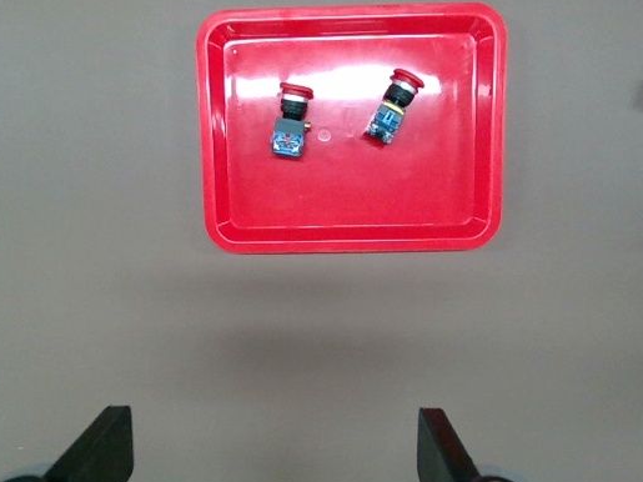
Input: How far apart are the surface at column 362, row 388 and the surface at column 341, row 320 in real space, point to point in cm? A rough figure will do.
Output: 9 centimeters.
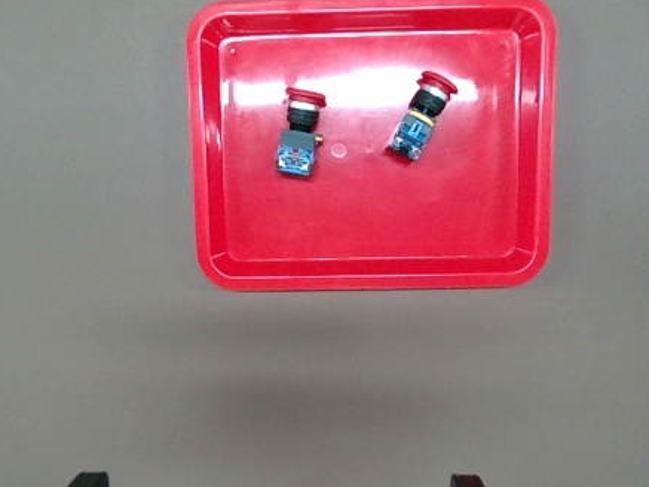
Input: How far apart are the surface at column 462, row 452 and the surface at column 536, row 465 in real space, point to point in cm? A rough figure will do.
Output: 8 centimeters.
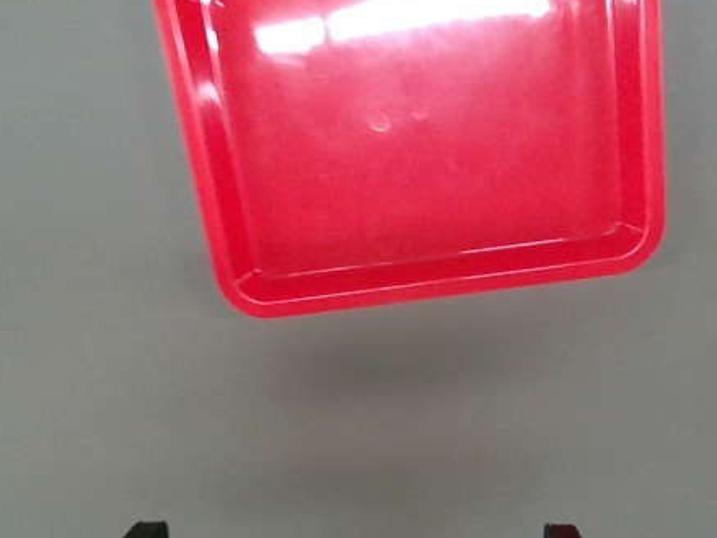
Input: How far apart are the surface at column 624, row 286 and the surface at column 217, row 41 in real space, point to point in cm? A rough figure will do.
Output: 36 centimeters.
